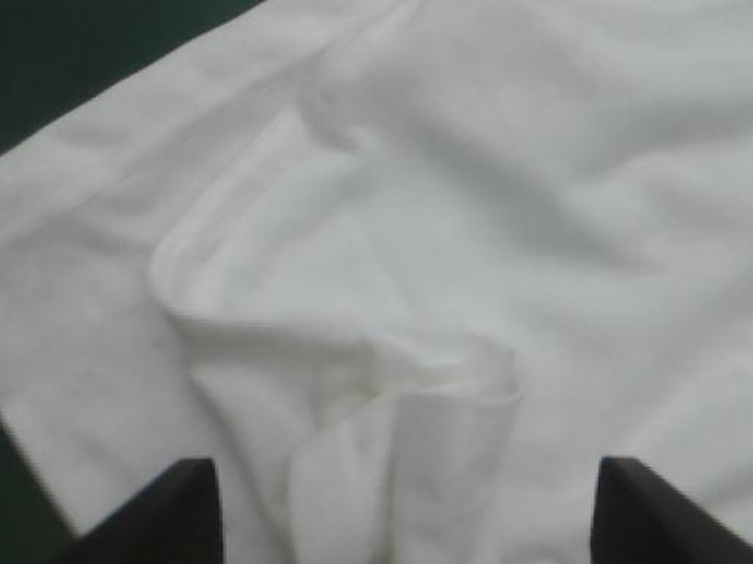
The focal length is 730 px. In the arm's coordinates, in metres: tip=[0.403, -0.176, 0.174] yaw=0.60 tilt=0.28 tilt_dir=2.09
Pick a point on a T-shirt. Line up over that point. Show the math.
T-shirt: pixel (426, 399)
Spot straight below the gripper: (403, 408)
Error right in the image: about 0.006 m
Error up in the image: about 0.003 m
Image right, in the arm's axes = (cos(yaw), sin(yaw)) = (cos(0.60), sin(0.60)) = (0.825, 0.565)
Image up, in the arm's axes = (-sin(yaw), cos(yaw)) = (-0.565, 0.825)
Move = error right * image right + error up * image up = 0.006 * (0.825, 0.565) + 0.003 * (-0.565, 0.825) = (0.003, 0.006) m
New position = tip + move = (0.403, -0.176) + (0.003, 0.006) = (0.406, -0.170) m
Distance to move = sqrt(0.003^2 + 0.006^2) = 0.007 m
Lined up already (within 0.02 m)? 0.007 < 0.02, so yes
